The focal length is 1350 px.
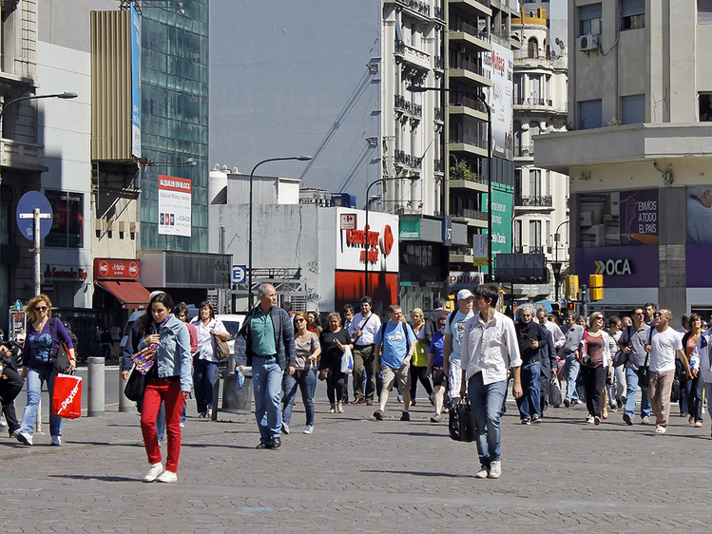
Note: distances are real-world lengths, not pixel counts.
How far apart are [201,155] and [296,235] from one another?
9490 millimetres

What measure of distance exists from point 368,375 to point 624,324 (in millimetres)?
4608

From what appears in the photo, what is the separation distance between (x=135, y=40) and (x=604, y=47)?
22.5 m

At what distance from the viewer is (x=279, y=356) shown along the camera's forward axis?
51.1 feet

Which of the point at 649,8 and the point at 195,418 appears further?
the point at 649,8

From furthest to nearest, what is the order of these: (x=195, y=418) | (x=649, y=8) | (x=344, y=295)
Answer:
(x=344, y=295) > (x=649, y=8) > (x=195, y=418)

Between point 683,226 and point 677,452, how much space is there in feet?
93.3

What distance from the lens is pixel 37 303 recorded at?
1554cm

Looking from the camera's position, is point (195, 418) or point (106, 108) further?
point (106, 108)

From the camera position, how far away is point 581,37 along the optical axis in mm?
45213

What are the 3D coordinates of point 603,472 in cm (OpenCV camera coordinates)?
(243, 203, 1327)

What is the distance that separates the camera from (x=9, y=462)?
13917 mm

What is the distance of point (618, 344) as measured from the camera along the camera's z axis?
70.6ft

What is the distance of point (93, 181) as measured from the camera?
58.3 metres

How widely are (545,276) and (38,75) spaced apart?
898 inches

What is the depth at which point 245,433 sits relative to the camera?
698 inches

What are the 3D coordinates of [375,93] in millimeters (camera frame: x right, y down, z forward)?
(1123, -10242, 79805)

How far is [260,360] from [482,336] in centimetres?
345

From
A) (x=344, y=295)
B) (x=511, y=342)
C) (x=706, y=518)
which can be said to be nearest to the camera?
(x=706, y=518)

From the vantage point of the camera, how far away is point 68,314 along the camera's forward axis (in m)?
52.8

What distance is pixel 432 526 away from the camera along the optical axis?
31.2ft

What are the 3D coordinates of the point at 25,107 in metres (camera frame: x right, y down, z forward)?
(-13.14, -6.33, 53.90)

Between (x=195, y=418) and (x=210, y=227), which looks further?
(x=210, y=227)
